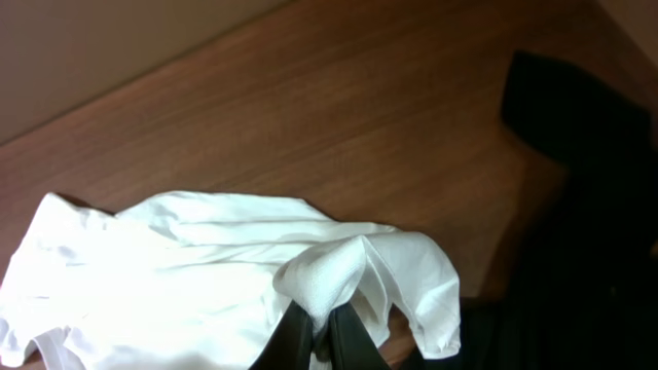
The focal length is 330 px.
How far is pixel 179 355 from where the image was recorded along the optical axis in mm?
401

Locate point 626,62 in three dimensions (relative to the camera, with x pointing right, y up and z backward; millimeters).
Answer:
(374, 152, -411)

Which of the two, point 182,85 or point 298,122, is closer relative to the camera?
point 298,122

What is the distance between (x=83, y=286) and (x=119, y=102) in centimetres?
27.3

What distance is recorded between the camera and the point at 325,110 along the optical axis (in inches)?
17.97

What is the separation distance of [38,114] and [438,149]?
1.921 feet

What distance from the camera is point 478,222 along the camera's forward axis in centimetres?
38.9

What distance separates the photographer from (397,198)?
411 millimetres

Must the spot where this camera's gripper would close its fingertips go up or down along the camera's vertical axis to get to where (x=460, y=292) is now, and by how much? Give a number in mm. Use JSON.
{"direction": "down", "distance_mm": 87}

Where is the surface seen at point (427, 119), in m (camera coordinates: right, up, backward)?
(0.131, 0.083, -0.431)

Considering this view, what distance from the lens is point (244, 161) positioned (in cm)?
45.4

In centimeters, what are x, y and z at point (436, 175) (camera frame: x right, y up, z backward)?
(13.6, 1.1, -41.1)

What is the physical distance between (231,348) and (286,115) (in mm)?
304

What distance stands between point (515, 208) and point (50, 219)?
61.8 centimetres

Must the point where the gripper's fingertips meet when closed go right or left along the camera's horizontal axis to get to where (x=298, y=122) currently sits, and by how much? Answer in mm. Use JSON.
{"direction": "left", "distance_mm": 37}

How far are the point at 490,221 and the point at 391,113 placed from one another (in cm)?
18.1

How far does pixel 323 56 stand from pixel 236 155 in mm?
189

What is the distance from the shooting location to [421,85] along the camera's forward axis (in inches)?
17.53

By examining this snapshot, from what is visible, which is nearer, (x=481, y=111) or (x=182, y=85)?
(x=481, y=111)

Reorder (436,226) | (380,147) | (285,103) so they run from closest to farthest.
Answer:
(436,226) → (380,147) → (285,103)

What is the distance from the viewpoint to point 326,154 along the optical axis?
43.9 cm

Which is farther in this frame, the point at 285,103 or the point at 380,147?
the point at 285,103

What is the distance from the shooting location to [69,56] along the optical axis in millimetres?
437

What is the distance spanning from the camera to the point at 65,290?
0.45 meters

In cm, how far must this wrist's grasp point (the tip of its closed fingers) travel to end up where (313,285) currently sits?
1.3

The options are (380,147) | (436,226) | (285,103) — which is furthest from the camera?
(285,103)

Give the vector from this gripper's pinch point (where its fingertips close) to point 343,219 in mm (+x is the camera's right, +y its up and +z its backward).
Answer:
(23, -9, -319)
